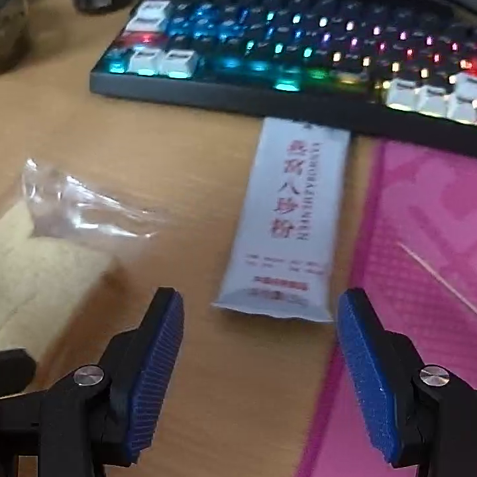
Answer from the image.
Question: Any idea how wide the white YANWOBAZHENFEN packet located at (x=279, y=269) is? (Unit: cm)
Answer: 4.6 cm

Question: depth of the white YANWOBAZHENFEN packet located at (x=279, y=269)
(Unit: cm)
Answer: 17.4 cm

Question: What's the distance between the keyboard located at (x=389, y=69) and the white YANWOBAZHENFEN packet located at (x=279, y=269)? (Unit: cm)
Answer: 14.0 cm

